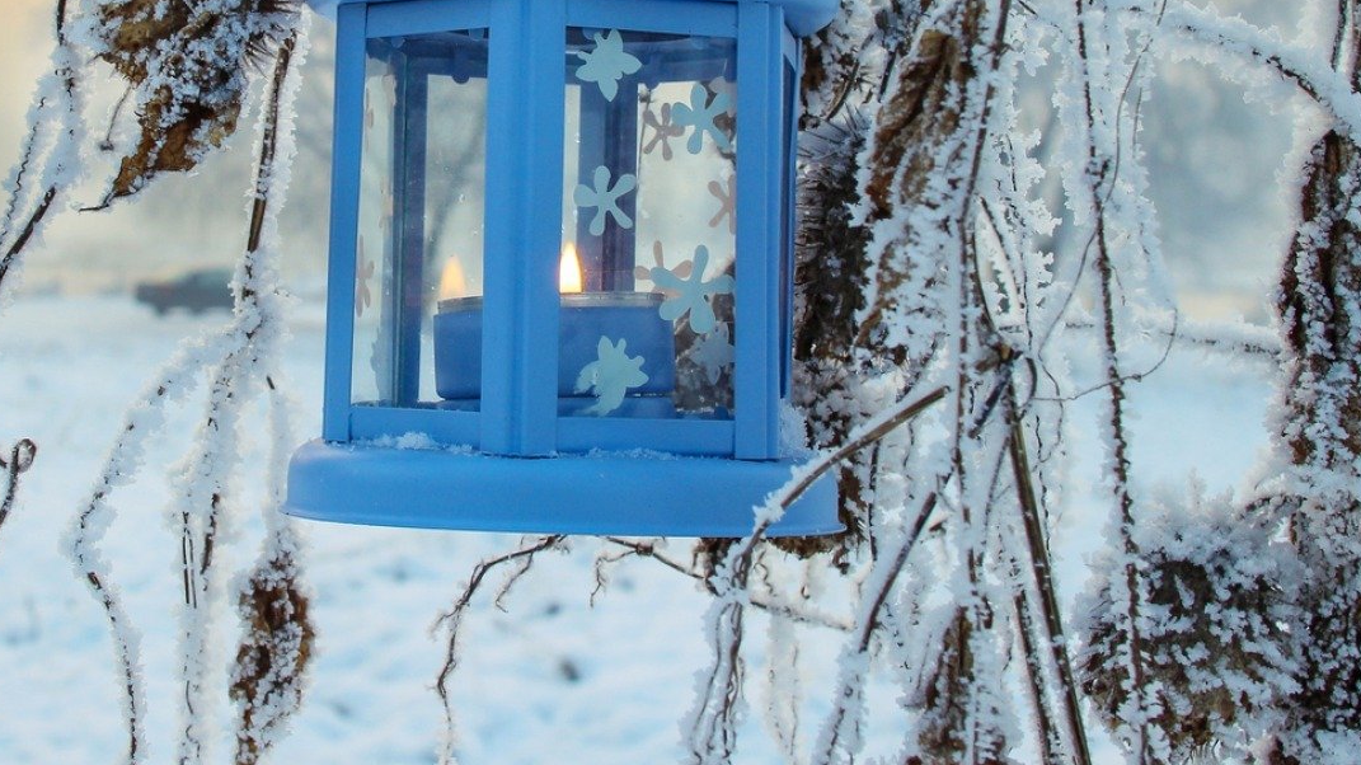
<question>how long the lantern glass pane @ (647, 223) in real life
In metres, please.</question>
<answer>0.077 meters</answer>
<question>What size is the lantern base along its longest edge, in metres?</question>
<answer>0.104 meters</answer>
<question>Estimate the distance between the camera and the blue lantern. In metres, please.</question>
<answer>0.449 meters</answer>
